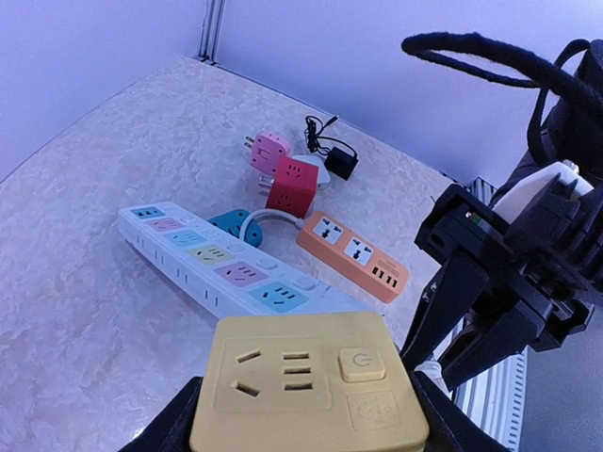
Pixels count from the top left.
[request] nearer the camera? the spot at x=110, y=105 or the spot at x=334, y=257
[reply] the spot at x=334, y=257
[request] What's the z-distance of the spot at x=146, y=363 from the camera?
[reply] 0.307 metres
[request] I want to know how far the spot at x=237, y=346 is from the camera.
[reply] 0.094 metres
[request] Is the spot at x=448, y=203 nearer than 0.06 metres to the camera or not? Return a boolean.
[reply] false
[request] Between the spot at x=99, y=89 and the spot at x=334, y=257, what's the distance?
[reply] 0.506 metres
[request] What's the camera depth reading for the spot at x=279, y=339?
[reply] 0.098 metres
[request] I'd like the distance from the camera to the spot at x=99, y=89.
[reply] 0.493 metres
